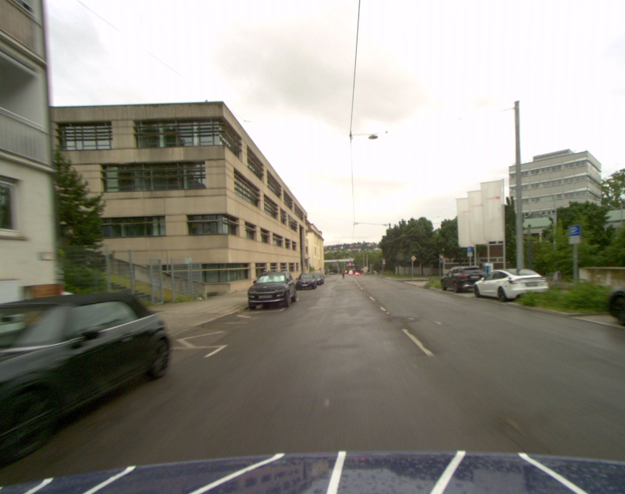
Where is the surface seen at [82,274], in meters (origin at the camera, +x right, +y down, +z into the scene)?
(-9.94, 1.25, 16.28)

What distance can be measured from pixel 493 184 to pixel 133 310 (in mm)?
26268

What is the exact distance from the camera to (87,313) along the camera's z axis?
4769 mm

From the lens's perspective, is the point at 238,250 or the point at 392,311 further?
the point at 238,250

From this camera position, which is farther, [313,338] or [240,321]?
[240,321]

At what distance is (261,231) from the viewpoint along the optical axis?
42536 mm

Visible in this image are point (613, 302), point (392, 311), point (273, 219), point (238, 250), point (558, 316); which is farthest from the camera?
point (273, 219)

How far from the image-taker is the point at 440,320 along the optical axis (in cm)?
1078

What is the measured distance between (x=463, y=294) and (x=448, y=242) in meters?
44.8

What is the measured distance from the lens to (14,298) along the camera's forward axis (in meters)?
8.42

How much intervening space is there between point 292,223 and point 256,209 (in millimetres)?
29483

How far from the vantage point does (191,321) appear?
44.4 ft

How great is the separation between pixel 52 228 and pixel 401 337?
947cm

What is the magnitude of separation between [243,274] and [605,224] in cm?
4868

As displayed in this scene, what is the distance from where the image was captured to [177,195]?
1237 inches

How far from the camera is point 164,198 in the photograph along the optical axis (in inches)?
1241

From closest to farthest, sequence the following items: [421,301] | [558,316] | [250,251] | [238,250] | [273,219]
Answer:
1. [558,316]
2. [421,301]
3. [238,250]
4. [250,251]
5. [273,219]

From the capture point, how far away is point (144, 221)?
1466 inches

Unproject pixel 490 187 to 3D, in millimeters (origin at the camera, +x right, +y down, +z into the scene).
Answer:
(13396, -4438, 25593)

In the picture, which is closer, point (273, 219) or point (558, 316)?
point (558, 316)

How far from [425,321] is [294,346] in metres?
4.69

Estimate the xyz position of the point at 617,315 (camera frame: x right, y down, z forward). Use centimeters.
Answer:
(752, 168, 792)

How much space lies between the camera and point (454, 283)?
21540 mm
